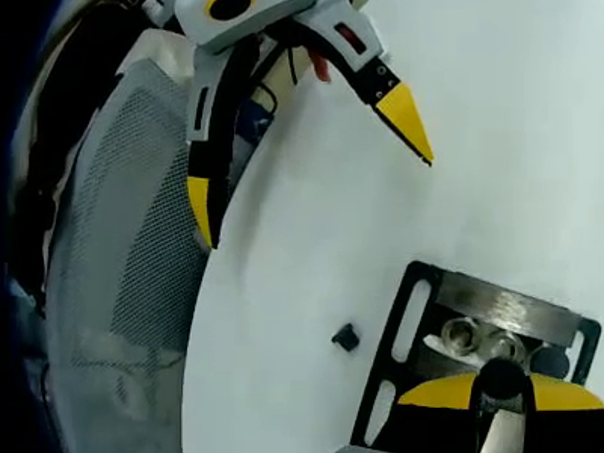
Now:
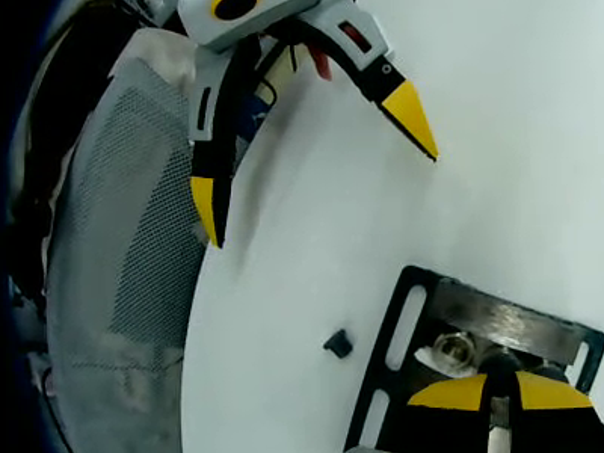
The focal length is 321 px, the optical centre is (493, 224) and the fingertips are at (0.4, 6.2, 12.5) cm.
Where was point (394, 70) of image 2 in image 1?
[389, 71]
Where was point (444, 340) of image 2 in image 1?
[451, 326]
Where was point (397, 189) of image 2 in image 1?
[397, 191]
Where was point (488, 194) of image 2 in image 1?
[485, 193]
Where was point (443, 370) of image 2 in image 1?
[451, 355]
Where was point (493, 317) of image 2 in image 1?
[496, 304]
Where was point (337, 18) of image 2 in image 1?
[333, 20]
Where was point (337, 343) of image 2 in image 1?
[345, 337]
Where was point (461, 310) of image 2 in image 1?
[466, 297]
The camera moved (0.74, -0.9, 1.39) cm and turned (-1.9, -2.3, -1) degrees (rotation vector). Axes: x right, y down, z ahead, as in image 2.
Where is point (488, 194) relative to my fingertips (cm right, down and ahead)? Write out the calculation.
In image 1: (485, 193)
Lens distortion: too large to triangulate
Depth by eye ≈ 21.2 cm
Right of the camera = (x − centre x) × depth ÷ focal length = (488 − 493) × 21.2 ÷ 321 = -0.3 cm
Down from the camera = (y − centre y) × depth ÷ focal length = (194 − 224) × 21.2 ÷ 321 = -2.0 cm
From the fingertips = (right, down, depth) − fingertips = (-0.3, -2.0, 21.2) − (0.4, 6.2, 12.5) = (-0.7, -8.2, 8.7) cm
Between the fingers? no
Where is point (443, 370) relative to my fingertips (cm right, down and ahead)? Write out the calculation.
In image 1: (451, 355)
Lens distortion: too large to triangulate
Depth by eye ≈ 13.9 cm
Right of the camera ≈ -2.4 cm
Down from the camera ≈ 6.9 cm
From the fingertips = (right, down, depth) − fingertips = (-2.4, 6.9, 13.9) − (0.4, 6.2, 12.5) = (-2.8, 0.7, 1.4) cm
Between the fingers? maybe
